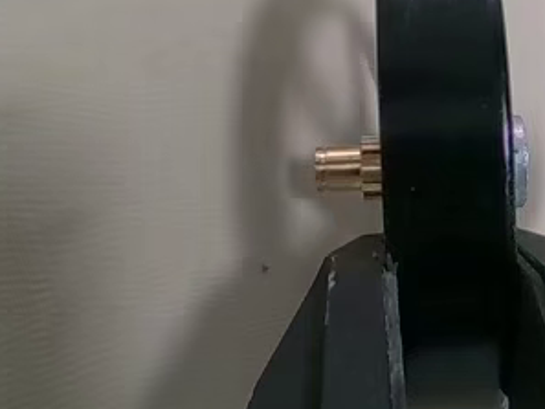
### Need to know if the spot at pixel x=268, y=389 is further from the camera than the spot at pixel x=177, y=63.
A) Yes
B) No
B)

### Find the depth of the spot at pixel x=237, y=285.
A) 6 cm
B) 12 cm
B)

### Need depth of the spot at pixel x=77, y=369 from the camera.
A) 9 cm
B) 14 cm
A)

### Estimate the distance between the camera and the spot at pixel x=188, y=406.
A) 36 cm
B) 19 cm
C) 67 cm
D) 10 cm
D)

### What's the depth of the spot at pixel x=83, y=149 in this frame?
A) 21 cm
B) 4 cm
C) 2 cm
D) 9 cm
D)

